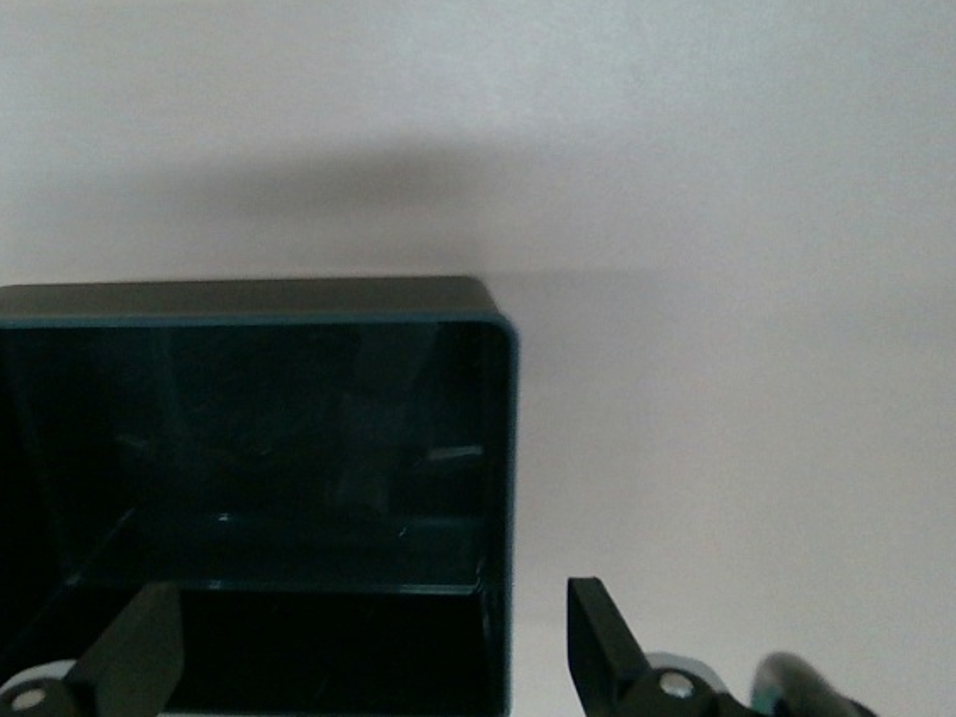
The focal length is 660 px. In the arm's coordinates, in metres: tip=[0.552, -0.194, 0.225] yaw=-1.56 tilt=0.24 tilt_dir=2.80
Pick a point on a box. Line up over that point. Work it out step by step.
Box: pixel (287, 450)
Where the gripper would land: (428, 318)
Offset right in the image ≈ -0.092 m
Offset up in the image ≈ -0.089 m
Image right, in the arm's axes = (cos(yaw), sin(yaw)) = (cos(-1.56), sin(-1.56)) = (0.011, -1.000)
Image up, in the arm's axes = (-sin(yaw), cos(yaw)) = (1.000, 0.011)
Move = offset right * image right + offset up * image up = -0.092 * (0.011, -1.000) + (-0.089) * (1.000, 0.011) = (-0.090, 0.091) m
Target = tip + move = (0.552, -0.194) + (-0.090, 0.091) = (0.462, -0.103) m
Distance to move = sqrt((-0.090)^2 + 0.091^2) = 0.128 m
Lined up before the move (within 0.02 m)? 0.128 >= 0.02, so no
